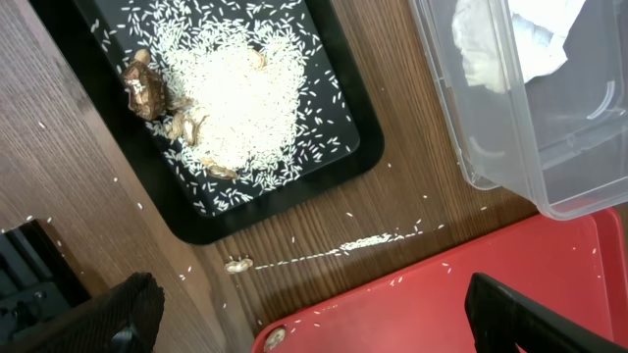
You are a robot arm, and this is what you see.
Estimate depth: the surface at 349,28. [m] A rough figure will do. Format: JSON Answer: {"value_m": 0.27}
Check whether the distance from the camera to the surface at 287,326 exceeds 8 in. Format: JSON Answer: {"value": true}
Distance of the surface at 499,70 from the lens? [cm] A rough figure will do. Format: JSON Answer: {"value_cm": 20}
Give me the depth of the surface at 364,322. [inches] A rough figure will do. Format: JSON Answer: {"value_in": 13}
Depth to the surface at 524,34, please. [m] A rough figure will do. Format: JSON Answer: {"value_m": 0.26}
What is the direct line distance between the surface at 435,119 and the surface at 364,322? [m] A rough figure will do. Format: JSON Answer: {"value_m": 0.22}
